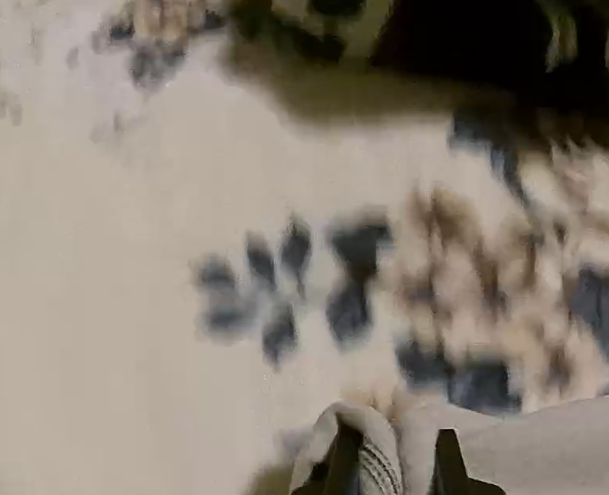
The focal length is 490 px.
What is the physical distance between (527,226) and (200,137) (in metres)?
0.177

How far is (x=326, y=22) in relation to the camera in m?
0.255

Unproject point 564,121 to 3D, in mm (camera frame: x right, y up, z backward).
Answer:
(169, 90, -279)

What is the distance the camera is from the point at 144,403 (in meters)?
0.167

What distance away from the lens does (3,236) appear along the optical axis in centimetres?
20.2

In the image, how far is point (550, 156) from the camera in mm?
260

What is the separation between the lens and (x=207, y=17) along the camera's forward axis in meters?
0.311

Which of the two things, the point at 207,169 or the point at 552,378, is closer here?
the point at 552,378

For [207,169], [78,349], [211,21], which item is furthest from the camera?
[211,21]

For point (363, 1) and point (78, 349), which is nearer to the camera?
point (78, 349)

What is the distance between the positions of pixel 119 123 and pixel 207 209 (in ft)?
0.279

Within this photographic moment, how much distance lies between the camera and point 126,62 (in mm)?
278

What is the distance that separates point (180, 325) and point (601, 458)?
0.573 feet

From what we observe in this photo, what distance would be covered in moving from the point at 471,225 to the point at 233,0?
24.6 cm

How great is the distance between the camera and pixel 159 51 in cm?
28.6

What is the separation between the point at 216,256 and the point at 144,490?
10.1 cm

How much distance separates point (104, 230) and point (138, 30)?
0.171 metres

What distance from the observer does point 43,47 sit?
0.286 m

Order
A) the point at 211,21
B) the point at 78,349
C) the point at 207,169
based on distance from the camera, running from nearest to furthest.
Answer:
the point at 78,349, the point at 207,169, the point at 211,21

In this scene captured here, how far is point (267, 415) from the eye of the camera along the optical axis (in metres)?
0.170

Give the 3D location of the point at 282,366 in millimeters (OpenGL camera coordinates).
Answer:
(-9, -46, -181)

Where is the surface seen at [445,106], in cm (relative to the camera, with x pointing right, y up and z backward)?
(8.3, 8.8, -27.4)
